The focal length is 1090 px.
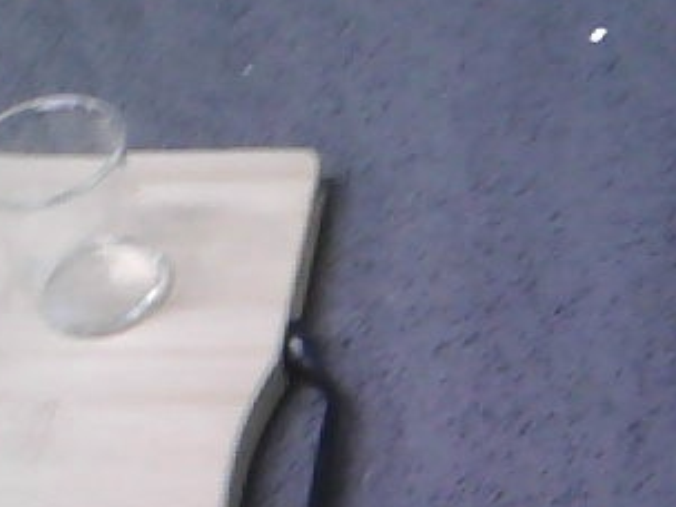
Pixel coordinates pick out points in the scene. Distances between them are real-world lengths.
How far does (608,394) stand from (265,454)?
4.35 inches

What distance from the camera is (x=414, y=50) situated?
1.596ft

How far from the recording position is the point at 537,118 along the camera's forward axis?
0.441m

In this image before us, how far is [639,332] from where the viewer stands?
35.6cm

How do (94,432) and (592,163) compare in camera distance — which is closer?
(94,432)

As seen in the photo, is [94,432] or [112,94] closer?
[94,432]

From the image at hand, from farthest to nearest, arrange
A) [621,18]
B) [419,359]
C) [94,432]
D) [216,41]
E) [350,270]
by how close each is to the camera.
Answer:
1. [216,41]
2. [621,18]
3. [350,270]
4. [419,359]
5. [94,432]

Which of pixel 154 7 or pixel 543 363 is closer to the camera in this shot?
pixel 543 363

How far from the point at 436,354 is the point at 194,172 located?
12.1 cm

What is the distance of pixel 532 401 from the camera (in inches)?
13.47

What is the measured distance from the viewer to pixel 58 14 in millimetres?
545

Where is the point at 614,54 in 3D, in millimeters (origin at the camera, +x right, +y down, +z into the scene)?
(119, -86, 464)

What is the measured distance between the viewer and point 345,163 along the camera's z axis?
1.441 ft

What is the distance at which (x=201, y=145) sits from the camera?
461 mm

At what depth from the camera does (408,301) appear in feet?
1.251

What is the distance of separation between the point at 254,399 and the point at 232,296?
0.046 meters

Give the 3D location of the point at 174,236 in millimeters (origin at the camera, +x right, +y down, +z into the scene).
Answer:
(-58, -6, 396)

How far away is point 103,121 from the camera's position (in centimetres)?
34.8

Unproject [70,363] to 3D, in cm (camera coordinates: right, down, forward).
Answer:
(-8.6, 3.6, 35.9)

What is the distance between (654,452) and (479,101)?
0.608 feet

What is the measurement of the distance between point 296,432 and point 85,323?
0.262ft

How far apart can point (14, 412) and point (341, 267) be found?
12.1cm

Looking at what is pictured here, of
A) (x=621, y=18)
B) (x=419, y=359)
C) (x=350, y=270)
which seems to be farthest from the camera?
(x=621, y=18)
